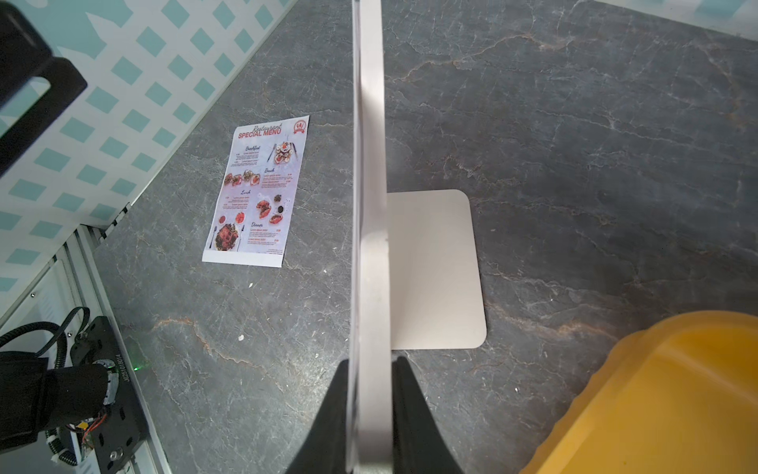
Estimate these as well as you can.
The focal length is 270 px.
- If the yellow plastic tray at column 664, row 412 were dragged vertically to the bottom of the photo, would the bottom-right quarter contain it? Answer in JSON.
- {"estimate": "yes"}
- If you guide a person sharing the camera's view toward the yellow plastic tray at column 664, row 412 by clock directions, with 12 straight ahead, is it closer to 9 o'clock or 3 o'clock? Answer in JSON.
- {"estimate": "3 o'clock"}
